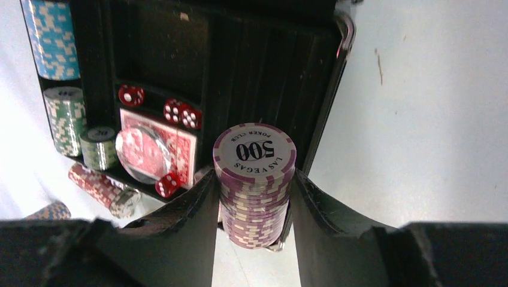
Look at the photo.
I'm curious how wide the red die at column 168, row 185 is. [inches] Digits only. 1
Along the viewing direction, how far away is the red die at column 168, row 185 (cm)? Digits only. 26
